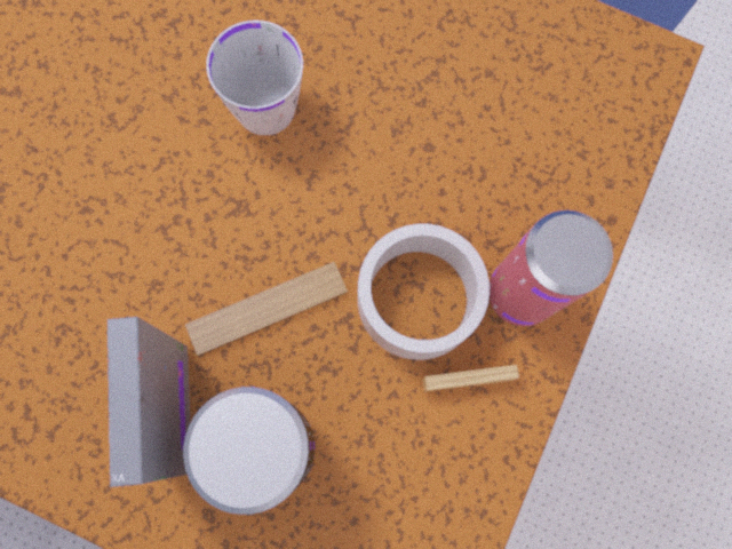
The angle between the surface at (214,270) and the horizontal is 0°.
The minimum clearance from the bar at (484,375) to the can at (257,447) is 9 cm.
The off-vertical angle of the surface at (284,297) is 90°.
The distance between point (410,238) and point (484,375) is 11 cm.
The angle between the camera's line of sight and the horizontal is 78°.
